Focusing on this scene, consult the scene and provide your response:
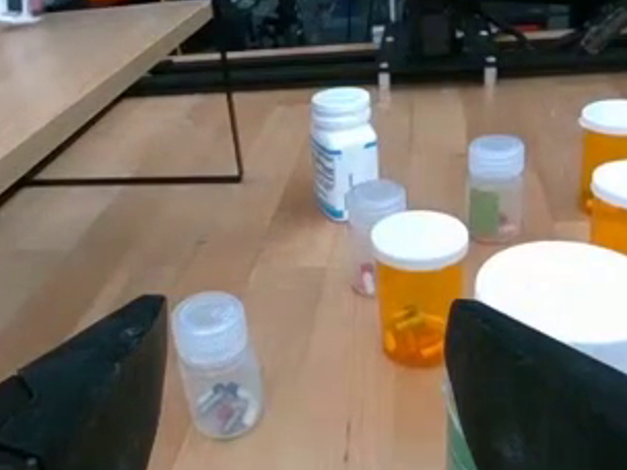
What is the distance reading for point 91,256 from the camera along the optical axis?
46.5cm

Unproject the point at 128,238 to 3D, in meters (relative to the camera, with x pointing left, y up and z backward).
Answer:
(0.138, -0.002, -0.486)

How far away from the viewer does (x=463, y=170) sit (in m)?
0.542

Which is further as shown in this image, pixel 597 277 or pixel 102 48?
pixel 102 48

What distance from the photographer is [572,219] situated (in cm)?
46.5

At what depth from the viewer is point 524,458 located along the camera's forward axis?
8.4 centimetres

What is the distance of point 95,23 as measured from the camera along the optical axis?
1.483 ft

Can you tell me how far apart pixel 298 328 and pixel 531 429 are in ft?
0.990

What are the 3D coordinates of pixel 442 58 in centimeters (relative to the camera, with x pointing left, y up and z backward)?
(-13.6, 18.9, -72.4)

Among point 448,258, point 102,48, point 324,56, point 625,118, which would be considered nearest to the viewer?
point 448,258

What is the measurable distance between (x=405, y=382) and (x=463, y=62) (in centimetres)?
47.3

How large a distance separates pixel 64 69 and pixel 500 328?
1.045 ft

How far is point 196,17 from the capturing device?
450 millimetres

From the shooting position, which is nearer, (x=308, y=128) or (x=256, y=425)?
(x=256, y=425)

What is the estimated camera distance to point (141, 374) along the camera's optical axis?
0.088 m

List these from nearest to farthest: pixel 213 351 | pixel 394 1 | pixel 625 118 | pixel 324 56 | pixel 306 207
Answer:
1. pixel 213 351
2. pixel 625 118
3. pixel 306 207
4. pixel 394 1
5. pixel 324 56

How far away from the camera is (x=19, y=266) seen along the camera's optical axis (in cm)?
45.9

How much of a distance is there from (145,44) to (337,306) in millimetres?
191

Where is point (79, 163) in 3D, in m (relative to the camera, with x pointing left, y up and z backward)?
(0.225, 0.068, -0.621)

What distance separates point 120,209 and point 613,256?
406 millimetres

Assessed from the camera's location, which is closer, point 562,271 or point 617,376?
point 617,376

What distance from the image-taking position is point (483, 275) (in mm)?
201

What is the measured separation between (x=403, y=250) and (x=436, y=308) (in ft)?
0.111
